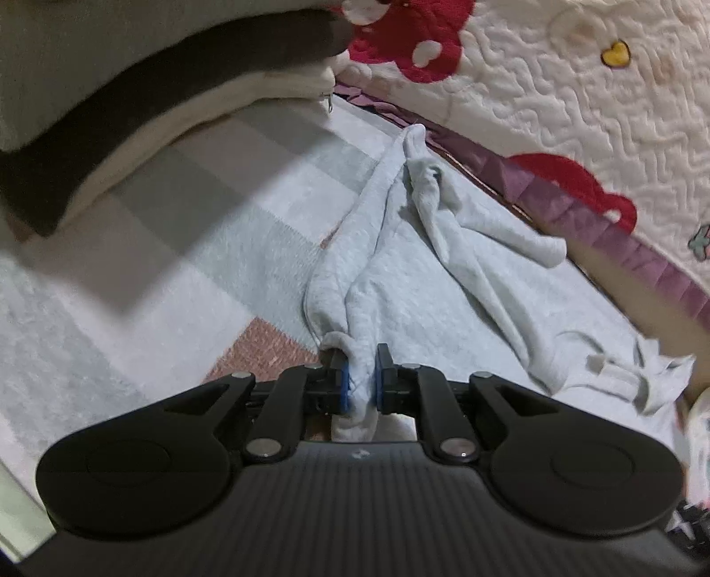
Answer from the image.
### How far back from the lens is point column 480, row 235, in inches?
Maybe 9.3 inches.

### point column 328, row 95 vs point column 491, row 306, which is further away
Farther: point column 328, row 95

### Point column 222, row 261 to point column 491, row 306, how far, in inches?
Approximately 6.4 inches.

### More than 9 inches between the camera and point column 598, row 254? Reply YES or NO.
YES.

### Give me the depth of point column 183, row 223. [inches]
About 6.6 inches.

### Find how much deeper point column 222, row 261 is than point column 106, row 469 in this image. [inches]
Point column 222, row 261 is 5.0 inches farther back.

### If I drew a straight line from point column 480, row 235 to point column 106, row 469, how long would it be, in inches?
Estimated: 9.8 inches.

